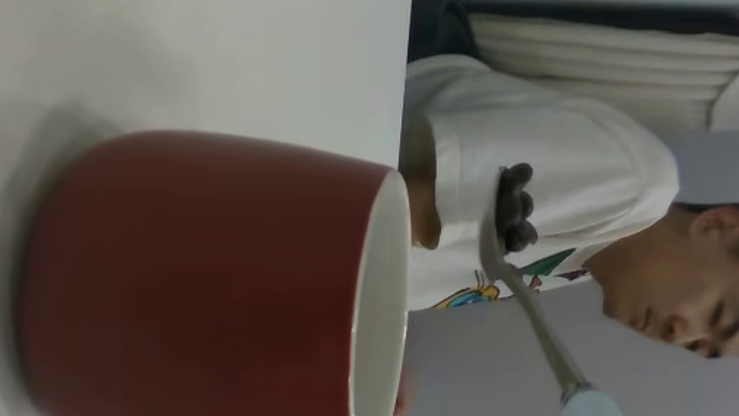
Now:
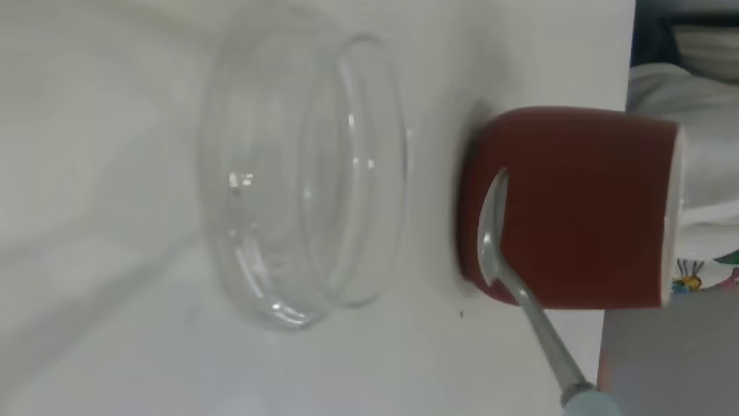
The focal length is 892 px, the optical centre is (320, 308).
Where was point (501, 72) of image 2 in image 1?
[128, 64]
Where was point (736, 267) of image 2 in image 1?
[535, 277]
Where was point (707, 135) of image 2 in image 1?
[497, 140]
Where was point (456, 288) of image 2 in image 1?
out of view
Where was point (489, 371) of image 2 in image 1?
out of view
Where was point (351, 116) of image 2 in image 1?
out of view
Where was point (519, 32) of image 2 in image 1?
[171, 2]
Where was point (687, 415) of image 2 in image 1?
out of view
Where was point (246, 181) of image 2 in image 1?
out of view
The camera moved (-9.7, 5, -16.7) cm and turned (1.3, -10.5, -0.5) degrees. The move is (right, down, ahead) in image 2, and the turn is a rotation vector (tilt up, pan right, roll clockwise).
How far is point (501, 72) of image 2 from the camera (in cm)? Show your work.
Match in image 1: (128, 64)
Lens distortion: small
Corrected for the turn = (128, 64) rotated by (-1.3, 10.5, 0.5) degrees = (297, 90)
Parallax in x = 297 - 501 = -204 px
Pixels from centre = 297 - 320 = -23 px
Depth = (focal length · move right - pixels from centre · move ahead) / parallax = (892 · (-9.7) - (-23) · (-16.7)) / (-204) = (-8652.4 - 384.1) / (-204) = -9036.5 / (-204) = 44.3 cm
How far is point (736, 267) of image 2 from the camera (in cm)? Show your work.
Match in image 1: (535, 277)
Lens distortion: small
Corrected for the turn = (535, 277) rotated by (-1.3, 10.5, 0.5) degrees = (718, 299)
Parallax in y = 299 - 267 = 32 px
Pixels from centre = 299 - 308 = -9 px
Depth = (focal length · move down - pixels from centre · move ahead) / parallax = (892 · 5 - (-9) · (-16.7)) / 32 = (4460 - 150.3) / 32 = 4309.7 / 32 = 134.7 cm
